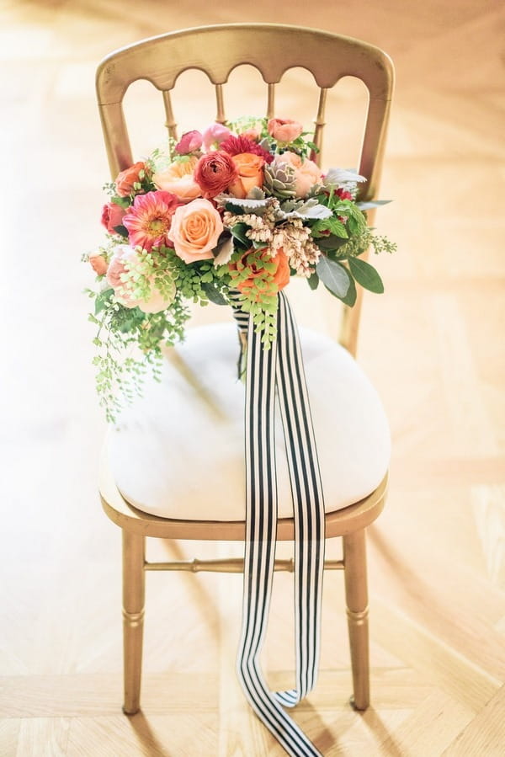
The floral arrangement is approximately 0.37 metres in width.
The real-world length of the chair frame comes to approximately 0.95 metres.
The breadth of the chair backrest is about 0.39 metres.
